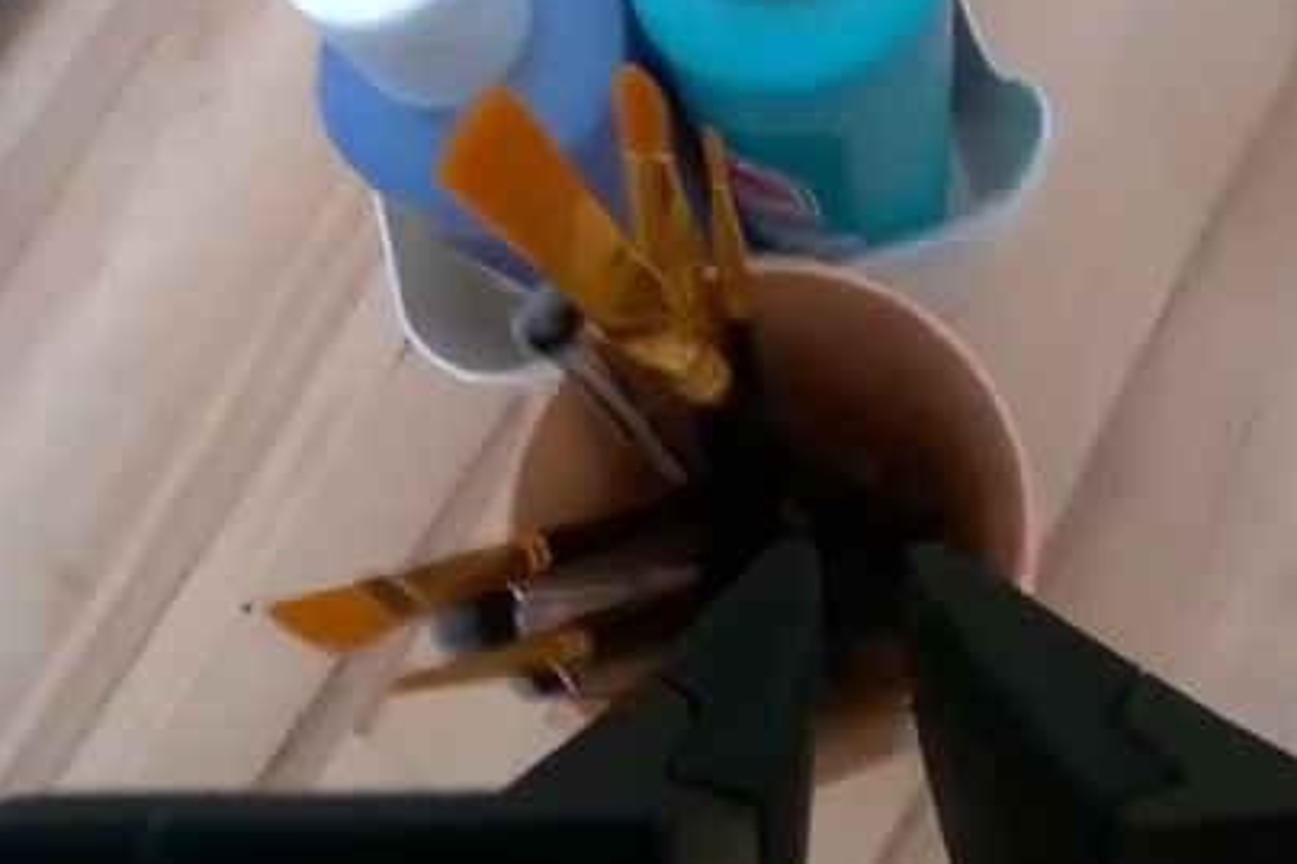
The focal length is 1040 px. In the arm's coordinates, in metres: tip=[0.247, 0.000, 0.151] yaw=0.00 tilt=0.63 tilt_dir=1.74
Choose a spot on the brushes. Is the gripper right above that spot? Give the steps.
Brushes: at (592, 236)
Spot straight below the gripper: (893, 660)
Error right in the image ≈ -0.031 m
Error up in the image ≈ 0.041 m
Image right, in the arm's axes = (cos(yaw), sin(yaw)) = (cos(0.00), sin(0.00)) = (1.000, 0.000)
Image up, in the arm's axes = (-sin(yaw), cos(yaw)) = (0.000, 1.000)
Move = error right × image right + error up × image up = -0.031 × (1.000, 0.000) + 0.041 × (0.000, 1.000) = (-0.031, 0.041) m
Target = tip + move = (0.247, 0.000) + (-0.031, 0.041) = (0.216, 0.041) m
Distance to move = √((-0.031)² + 0.041²) = 0.051 m
Lined up (within 0.02 m)? 0.051 ≥ 0.02, so no
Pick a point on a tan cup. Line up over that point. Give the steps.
Tan cup: at (829, 486)
Spot straight below the gripper: (893, 660)
Error right in the image ≈ -0.007 m
Error up in the image ≈ 0.021 m
Image right, in the arm's axes = (cos(yaw), sin(yaw)) = (cos(0.00), sin(0.00)) = (1.000, 0.000)
Image up, in the arm's axes = (-sin(yaw), cos(yaw)) = (0.000, 1.000)
Move = error right × image right + error up × image up = -0.007 × (1.000, 0.000) + 0.021 × (0.000, 1.000) = (-0.007, 0.021) m
Target = tip + move = (0.247, 0.000) + (-0.007, 0.021) = (0.240, 0.021) m
Distance to move = √((-0.007)² + 0.021²) = 0.022 m
Already lined up (within 0.02 m)? 0.022 ≥ 0.02, so no
